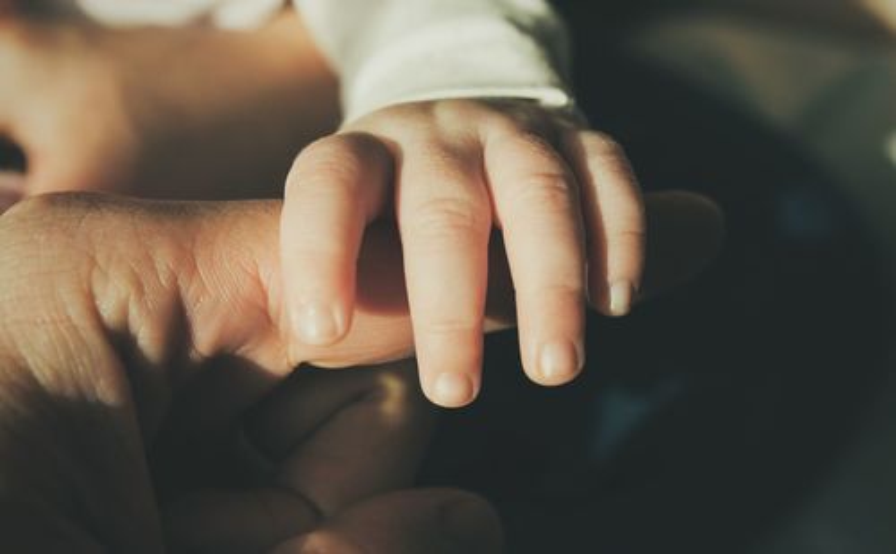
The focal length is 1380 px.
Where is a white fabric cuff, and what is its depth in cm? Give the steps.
Position in the image: (454, 69)
Endpoints: (343, 77), (549, 61)
Size in the image = √((549 − 343)² + (77 − 61)²) = 207 px
True size ≈ 4.2 cm
Distance = focal length × true size ÷ size in the image = 1380 × 4.2 ÷ 207 = 28.0 cm
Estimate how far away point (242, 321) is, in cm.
24.0
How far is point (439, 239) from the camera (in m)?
0.221
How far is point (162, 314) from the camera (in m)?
0.234
